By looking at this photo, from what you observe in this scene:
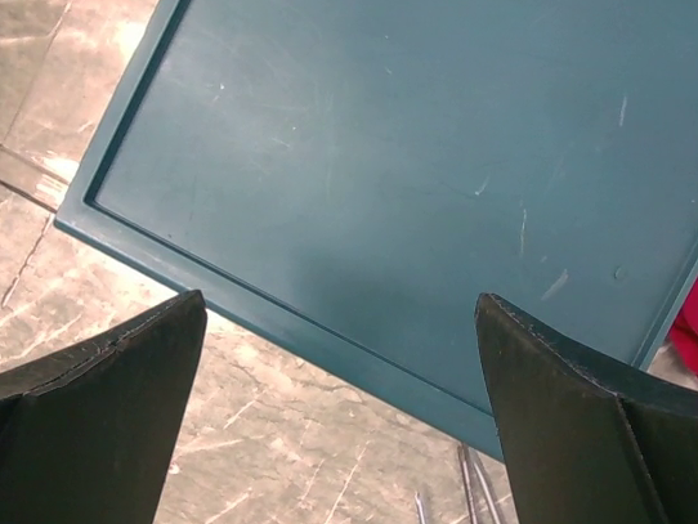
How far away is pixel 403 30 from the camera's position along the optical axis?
0.630 ft

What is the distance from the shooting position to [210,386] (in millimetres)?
370

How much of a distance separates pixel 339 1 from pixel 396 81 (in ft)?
0.127

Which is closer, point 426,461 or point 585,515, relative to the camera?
point 585,515

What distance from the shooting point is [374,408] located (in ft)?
1.185

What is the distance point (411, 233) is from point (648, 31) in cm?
11.7

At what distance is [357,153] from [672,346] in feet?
0.913

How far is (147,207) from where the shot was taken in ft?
0.668

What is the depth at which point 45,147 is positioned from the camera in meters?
0.371

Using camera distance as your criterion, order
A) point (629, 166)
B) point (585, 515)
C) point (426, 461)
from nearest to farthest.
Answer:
point (585, 515) < point (629, 166) < point (426, 461)

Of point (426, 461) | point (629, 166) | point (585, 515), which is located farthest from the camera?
point (426, 461)

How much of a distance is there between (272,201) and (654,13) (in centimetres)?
16.2

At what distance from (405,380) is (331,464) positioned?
20.0 cm

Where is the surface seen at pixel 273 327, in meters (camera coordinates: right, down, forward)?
(-0.029, 0.025, 0.198)

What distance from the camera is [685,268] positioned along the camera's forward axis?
187 mm

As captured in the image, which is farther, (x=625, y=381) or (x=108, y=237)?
(x=108, y=237)

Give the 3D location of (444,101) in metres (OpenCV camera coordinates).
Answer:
(0.037, -0.062, 0.192)

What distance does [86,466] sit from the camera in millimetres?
88

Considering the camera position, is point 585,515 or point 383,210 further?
point 383,210

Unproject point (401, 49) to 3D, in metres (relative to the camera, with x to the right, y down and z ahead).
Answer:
(0.020, -0.082, 0.193)

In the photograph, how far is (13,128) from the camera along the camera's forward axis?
37.2cm

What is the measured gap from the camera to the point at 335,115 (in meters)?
0.196

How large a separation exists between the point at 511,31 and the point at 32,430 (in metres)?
0.194
